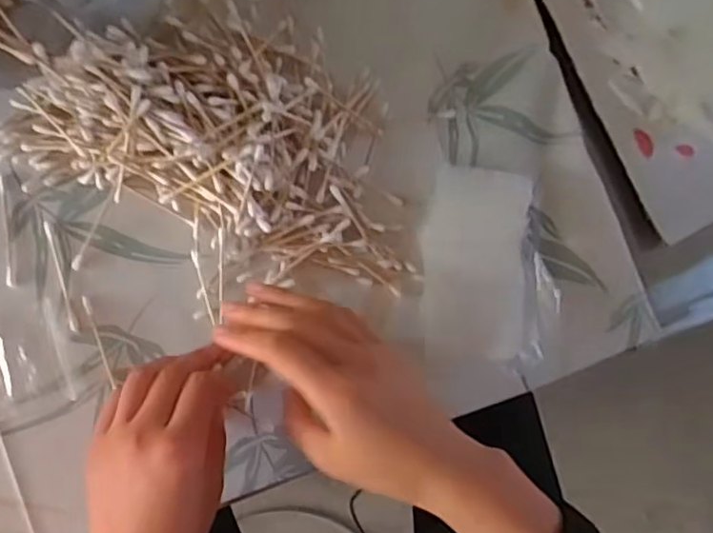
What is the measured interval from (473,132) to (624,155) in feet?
0.446

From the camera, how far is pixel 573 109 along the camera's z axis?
0.502 m

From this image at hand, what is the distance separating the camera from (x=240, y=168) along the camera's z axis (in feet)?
1.255

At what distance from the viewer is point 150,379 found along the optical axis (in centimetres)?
34.1

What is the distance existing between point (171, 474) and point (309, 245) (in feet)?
0.594

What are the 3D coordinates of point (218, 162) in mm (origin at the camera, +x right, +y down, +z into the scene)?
(-87, -63, 384)

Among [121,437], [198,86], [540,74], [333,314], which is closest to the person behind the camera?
[121,437]

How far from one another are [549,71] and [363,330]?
0.867 ft

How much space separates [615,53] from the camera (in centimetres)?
52.9

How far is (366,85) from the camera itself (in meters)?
0.459

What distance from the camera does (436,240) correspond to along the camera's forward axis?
0.444 m

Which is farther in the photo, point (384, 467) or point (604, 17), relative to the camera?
point (604, 17)

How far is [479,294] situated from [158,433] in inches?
9.43

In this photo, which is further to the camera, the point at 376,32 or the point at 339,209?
the point at 376,32

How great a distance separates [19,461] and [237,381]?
0.148m

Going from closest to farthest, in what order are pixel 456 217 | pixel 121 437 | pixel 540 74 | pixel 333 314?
pixel 121 437 < pixel 333 314 < pixel 456 217 < pixel 540 74

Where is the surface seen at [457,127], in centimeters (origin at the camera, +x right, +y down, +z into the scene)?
(6.9, -9.8, 47.7)

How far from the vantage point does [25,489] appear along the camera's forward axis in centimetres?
35.5

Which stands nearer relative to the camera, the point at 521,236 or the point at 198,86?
the point at 198,86

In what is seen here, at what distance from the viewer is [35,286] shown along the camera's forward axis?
1.226 feet

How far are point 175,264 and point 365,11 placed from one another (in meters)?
0.230

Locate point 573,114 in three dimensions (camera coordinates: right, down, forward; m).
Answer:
(0.157, -0.108, 0.501)

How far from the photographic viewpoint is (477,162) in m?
0.479
